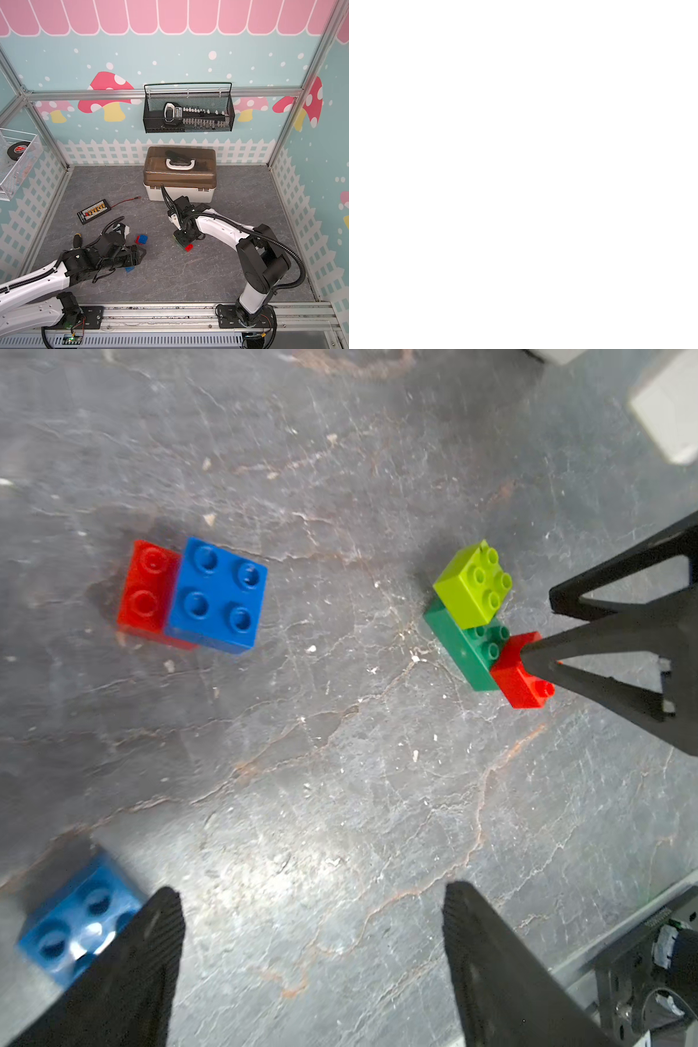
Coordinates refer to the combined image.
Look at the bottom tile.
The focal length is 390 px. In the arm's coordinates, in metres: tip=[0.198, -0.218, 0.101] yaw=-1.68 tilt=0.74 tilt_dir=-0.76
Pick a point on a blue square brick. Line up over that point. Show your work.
Blue square brick: pixel (77, 923)
Spot straight below the gripper: (212, 827)
Gap right in the picture ≈ -0.050 m
Gap up in the picture ≈ -0.021 m
Picture right, in the arm's axes = (cos(yaw), sin(yaw)) = (cos(-1.68), sin(-1.68)) = (-0.109, -0.994)
Picture up, in the arm's axes = (-sin(yaw), cos(yaw)) = (0.994, -0.109)
Move = gap right · picture right + gap up · picture up = -0.050 · (-0.109, -0.994) + (-0.021) · (0.994, -0.109) = (-0.015, 0.052) m
Target = tip + move = (0.198, -0.218) + (-0.015, 0.052) = (0.183, -0.166) m
Length of the move = √((-0.015)² + 0.052²) = 0.054 m
Lined up before the move (within 0.02 m)? 0.054 ≥ 0.02, so no
